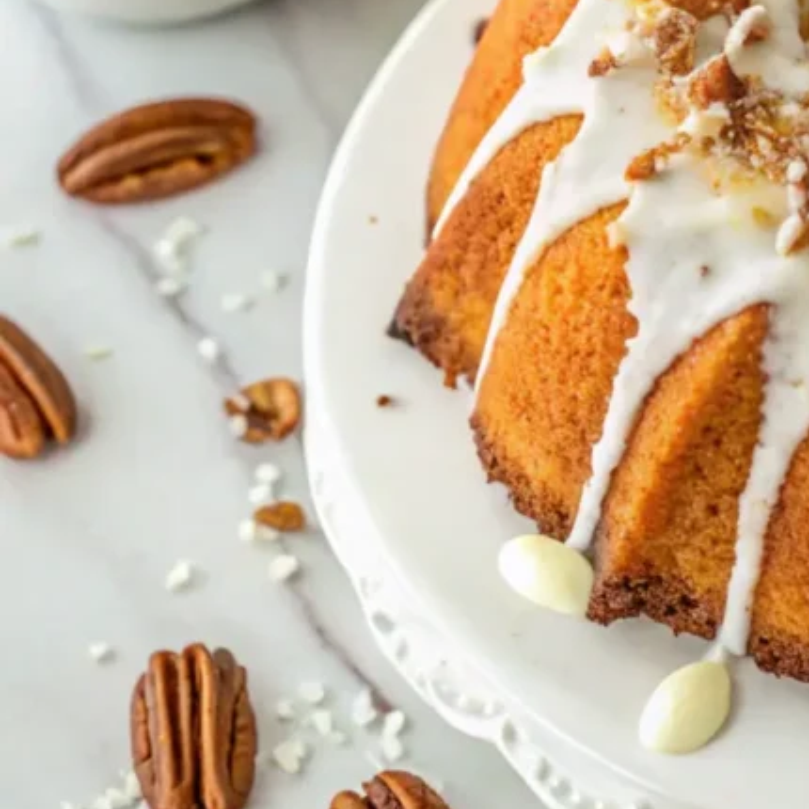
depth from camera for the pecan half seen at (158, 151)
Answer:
Somewhere near 22.7 inches.
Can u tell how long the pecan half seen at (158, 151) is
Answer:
It measures roughly 1.5 inches.
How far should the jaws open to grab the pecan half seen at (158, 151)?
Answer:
The pecan half seen at (158, 151): about 0.7 inches.
